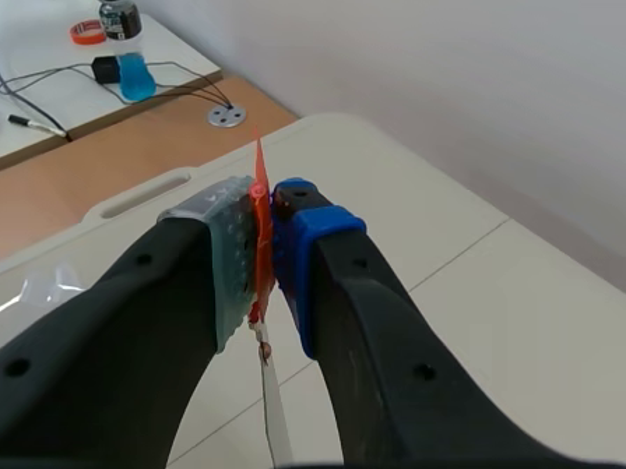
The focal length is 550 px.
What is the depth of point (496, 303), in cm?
47.9
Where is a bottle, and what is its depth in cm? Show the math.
Pixel: (122, 23)
Edge pixels: (99, 11), (139, 11)
Apparent size = 139 − 99 = 40 px
True size ≈ 6.8 cm
Distance from the camera = focal length × true size / apparent size = 550 × 6.8 / 40 = 93.5 cm
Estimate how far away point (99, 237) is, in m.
0.538
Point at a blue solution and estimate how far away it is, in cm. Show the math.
Pixel: (137, 84)
Edge pixels: (129, 53), (141, 99)
Apparent size = √((141 − 129)² + (99 − 53)²) = 48 px
True size ≈ 9.1 cm
Distance from the camera = focal length × true size / apparent size = 550 × 9.1 / 48 = 104.3 cm
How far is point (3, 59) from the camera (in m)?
1.222
